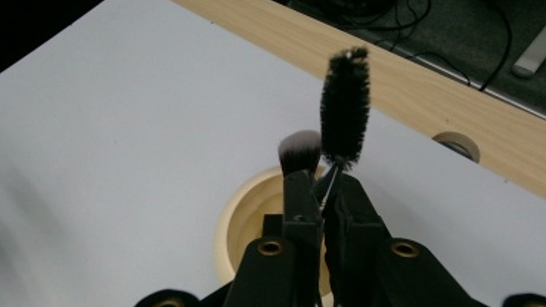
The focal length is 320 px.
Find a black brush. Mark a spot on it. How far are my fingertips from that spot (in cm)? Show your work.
Where the fingertips would meet: at (310, 197), depth ~ 11.2 cm
Black brush: at (346, 87), depth ~ 8.4 cm
Ahead = object depth - fingertip depth = 8.4 - 11.2 = -2.8 cm
Right of the fingertips ~ 0.7 cm
Down from the fingertips ~ -3.1 cm
Distance = sqrt(ahead**2 + right**2 + down**2) = sqrt((-2.8)**2 + 0.7**2 + (-3.1)**2) = 4.2 cm
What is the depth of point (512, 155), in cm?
30.3
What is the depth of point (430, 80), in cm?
36.0
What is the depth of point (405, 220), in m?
0.271
